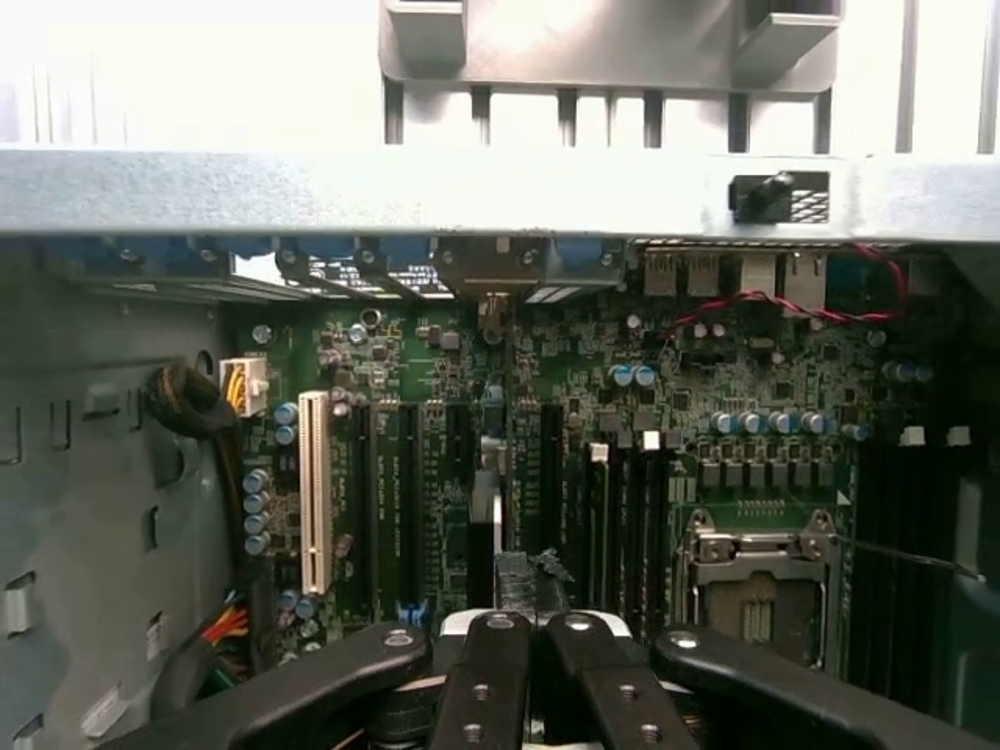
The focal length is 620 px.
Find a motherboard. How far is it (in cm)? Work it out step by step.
Location: (678, 460)
Edges: (244, 449), (854, 465)
Span in the image = √((854 - 244)² + (465 - 449)²) = 610 px
Real span ≈ 27.3 cm
Distance from the camera = focal length · real span / span in the image = 620 · 27.3 / 610 = 27.7 cm
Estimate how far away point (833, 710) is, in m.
0.082
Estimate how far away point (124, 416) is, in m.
0.196
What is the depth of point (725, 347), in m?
0.270
